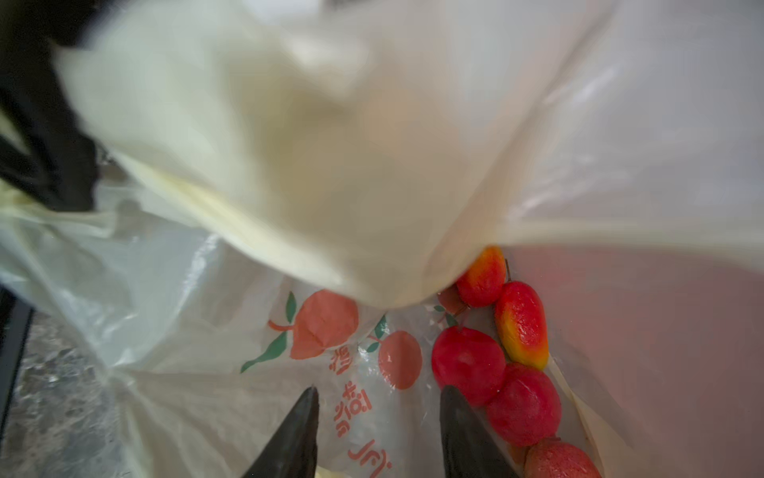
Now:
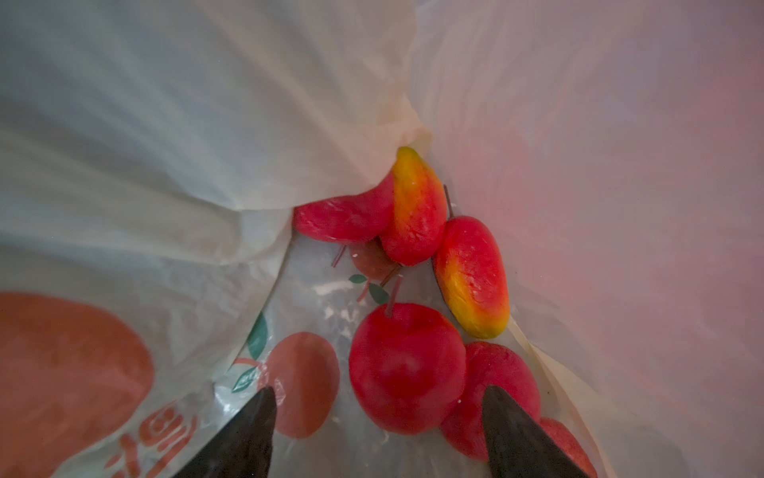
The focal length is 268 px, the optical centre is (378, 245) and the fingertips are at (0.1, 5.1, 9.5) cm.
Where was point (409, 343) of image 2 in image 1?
[470, 348]
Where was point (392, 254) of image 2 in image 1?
[464, 297]
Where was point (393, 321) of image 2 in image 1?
[461, 335]
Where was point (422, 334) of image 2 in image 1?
[478, 346]
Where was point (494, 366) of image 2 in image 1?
[526, 380]
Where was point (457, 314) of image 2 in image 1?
[507, 348]
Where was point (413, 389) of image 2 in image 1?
[470, 374]
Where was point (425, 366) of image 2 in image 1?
[479, 363]
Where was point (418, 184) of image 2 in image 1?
[486, 257]
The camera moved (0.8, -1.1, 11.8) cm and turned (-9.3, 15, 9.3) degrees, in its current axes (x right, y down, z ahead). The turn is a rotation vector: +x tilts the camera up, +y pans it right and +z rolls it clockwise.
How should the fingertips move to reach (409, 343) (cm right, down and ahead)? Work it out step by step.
Match in image 1: (470, 348)
Lens distortion: small, but non-square pixels can throw off triangulation
Depth ≈ 13.3 cm
Right of the camera ≈ 1.5 cm
Down from the camera ≈ 4.6 cm
From the fingertips = (right, down, depth) - fingertips = (1.5, 4.6, 13.3) - (0.1, 5.1, 9.5) = (1.4, -0.5, 3.8) cm
Between the fingers? no
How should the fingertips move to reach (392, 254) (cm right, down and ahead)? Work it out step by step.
Match in image 1: (464, 297)
Lens distortion: small, but non-square pixels can throw off triangulation
Depth ≈ 17.7 cm
Right of the camera = (x - centre x) · depth / focal length = (392 - 378) · 17.7 / 268 = 0.9 cm
Down from the camera = (y - centre y) · depth / focal length = (254 - 245) · 17.7 / 268 = 0.6 cm
From the fingertips = (right, down, depth) - fingertips = (0.9, 0.6, 17.7) - (0.1, 5.1, 9.5) = (0.8, -4.5, 8.2) cm
Between the fingers? no
